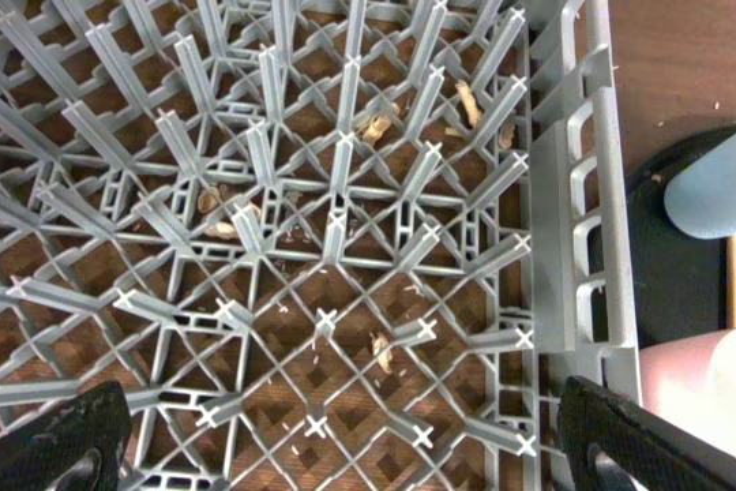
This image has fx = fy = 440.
Where is the small light blue cup left-right relative to the gripper fingers, and how far?
A: left 0.261 m B: right 0.261 m
Answer:
B
Looking down the gripper's axis, how far ahead of the tips is the small light blue cup?
A: 0.105 m B: 0.219 m
Answer:
B
